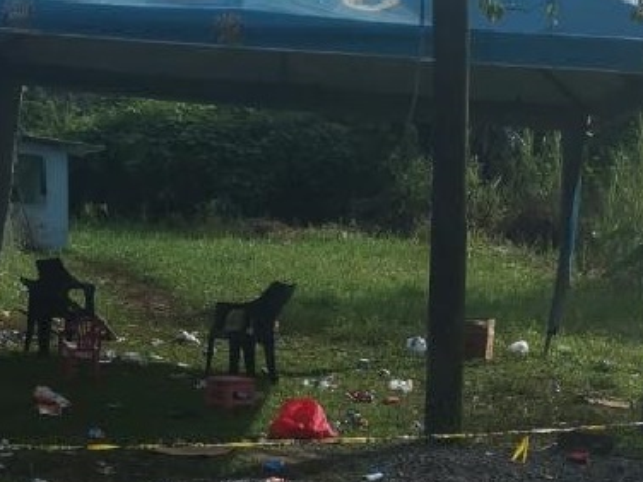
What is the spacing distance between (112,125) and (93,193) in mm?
1671

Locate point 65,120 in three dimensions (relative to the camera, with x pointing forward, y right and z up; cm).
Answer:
(3836, -619, 292)

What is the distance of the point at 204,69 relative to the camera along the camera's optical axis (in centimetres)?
1575

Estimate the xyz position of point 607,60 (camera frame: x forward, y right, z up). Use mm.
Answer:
(11068, 1963, 1240)

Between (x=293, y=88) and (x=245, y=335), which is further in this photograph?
(x=293, y=88)

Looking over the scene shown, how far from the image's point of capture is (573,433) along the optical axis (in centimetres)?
1013

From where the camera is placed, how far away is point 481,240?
98.3 feet

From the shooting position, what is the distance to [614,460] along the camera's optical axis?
956 cm

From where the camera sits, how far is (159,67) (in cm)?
1581

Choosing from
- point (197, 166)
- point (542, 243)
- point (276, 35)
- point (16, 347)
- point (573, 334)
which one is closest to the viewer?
point (276, 35)

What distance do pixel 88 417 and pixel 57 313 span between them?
269 cm

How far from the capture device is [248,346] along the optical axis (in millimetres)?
12488

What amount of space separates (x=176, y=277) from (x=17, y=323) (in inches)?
215

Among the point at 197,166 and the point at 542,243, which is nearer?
the point at 542,243

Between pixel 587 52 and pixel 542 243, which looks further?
pixel 542 243

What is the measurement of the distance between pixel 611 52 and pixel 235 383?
3.46 metres

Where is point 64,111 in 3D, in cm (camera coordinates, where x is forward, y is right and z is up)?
(3956, -643, 323)

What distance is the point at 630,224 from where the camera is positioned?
22.2 metres

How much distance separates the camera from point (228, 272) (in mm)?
21973

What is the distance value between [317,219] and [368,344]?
20.3 m

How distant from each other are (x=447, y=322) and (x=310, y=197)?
87.5ft

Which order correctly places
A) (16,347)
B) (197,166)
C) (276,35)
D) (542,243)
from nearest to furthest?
(276,35) < (16,347) < (542,243) < (197,166)

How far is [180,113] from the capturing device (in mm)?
36986
